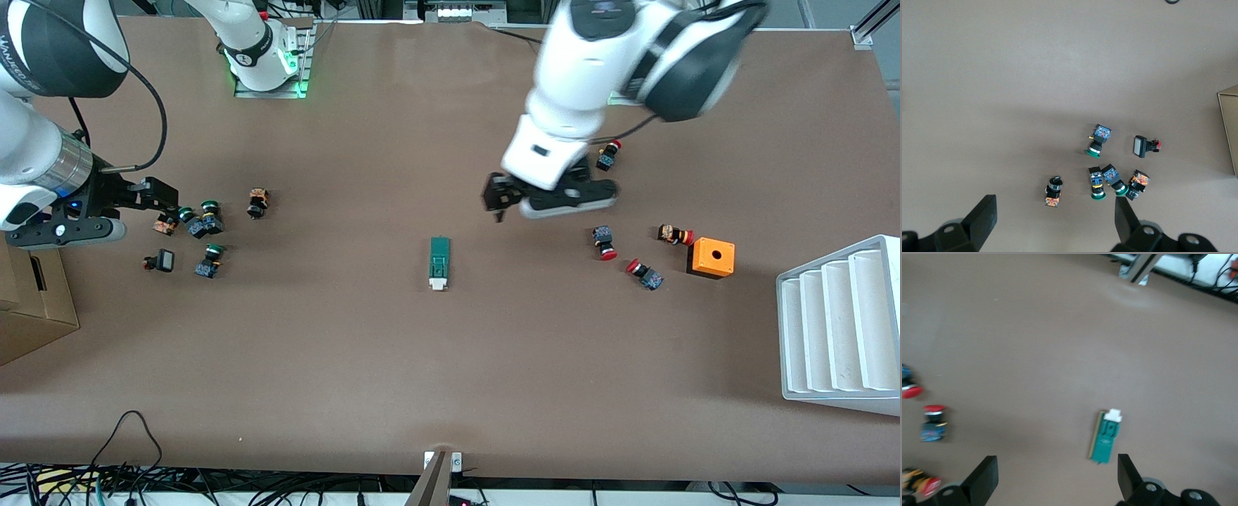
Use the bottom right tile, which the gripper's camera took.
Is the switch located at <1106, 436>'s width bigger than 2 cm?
Yes
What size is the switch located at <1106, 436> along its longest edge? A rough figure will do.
14 cm
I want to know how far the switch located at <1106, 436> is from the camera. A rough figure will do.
49 cm
